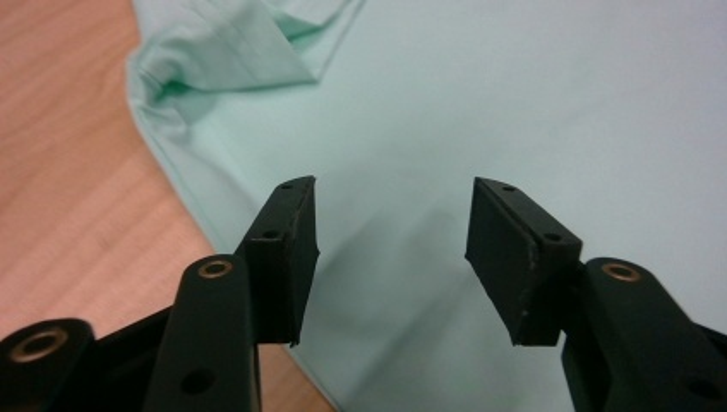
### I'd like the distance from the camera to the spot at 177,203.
126 mm

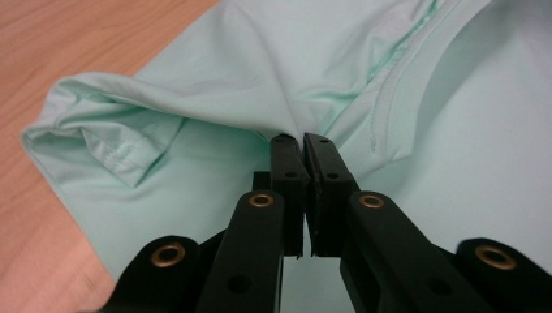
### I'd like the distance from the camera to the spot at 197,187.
128 mm

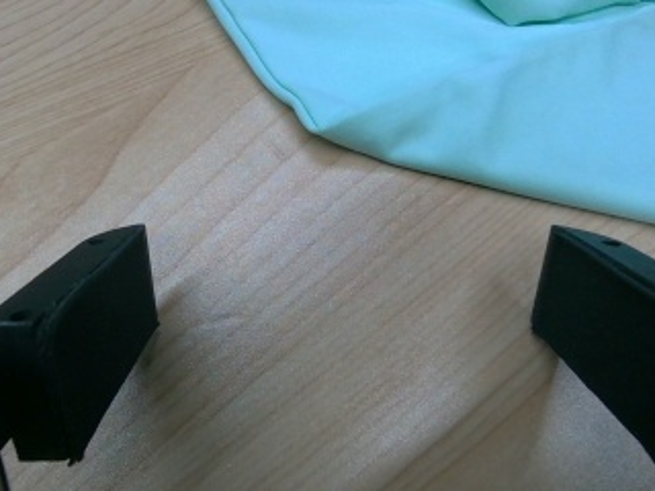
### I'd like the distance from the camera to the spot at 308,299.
101 mm

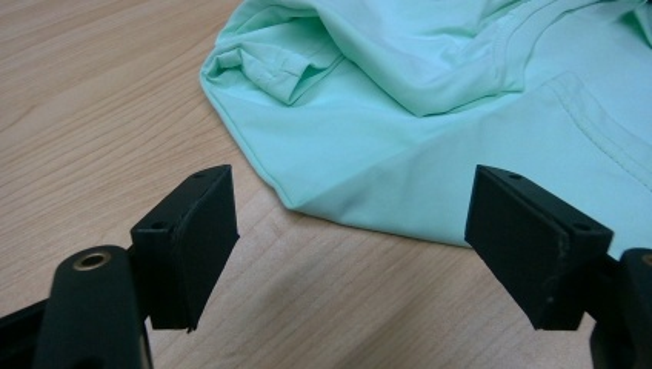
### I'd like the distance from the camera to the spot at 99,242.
133 mm

